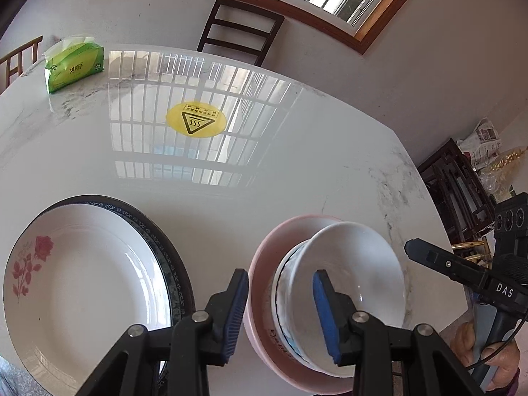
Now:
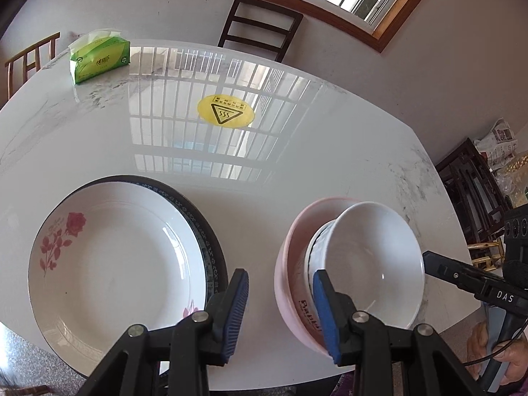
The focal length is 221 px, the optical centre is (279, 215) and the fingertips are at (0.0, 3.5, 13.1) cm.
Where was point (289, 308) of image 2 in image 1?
[257, 337]
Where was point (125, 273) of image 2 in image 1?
[93, 300]
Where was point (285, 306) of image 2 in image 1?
[254, 334]
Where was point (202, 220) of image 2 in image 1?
[166, 242]
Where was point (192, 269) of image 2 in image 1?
[156, 296]
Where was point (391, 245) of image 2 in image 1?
[369, 264]
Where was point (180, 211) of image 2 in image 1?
[142, 234]
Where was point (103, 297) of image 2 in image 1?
[75, 324]
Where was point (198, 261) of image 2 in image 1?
[161, 288]
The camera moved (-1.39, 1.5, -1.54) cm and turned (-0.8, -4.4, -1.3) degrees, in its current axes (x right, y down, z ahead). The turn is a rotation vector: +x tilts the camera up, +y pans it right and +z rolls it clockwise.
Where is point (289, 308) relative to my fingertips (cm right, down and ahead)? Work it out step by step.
In image 1: (257, 337)
Lens distortion: too large to triangulate
Depth: about 13.6 cm
Right of the camera: about 0.6 cm
Down from the camera: about 6.1 cm
From the fingertips = (right, down, depth) - fingertips = (0.6, 6.1, 13.6) - (0.0, 3.5, 13.1) = (0.6, 2.6, 0.5) cm
Between the fingers? no
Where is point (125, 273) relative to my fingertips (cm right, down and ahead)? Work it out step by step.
In image 1: (93, 300)
Lens distortion: too large to triangulate
Depth: about 15.7 cm
Right of the camera: about -13.7 cm
Down from the camera: about 5.2 cm
From the fingertips = (right, down, depth) - fingertips = (-13.7, 5.2, 15.7) - (0.0, 3.5, 13.1) = (-13.7, 1.7, 2.6) cm
Between the fingers? no
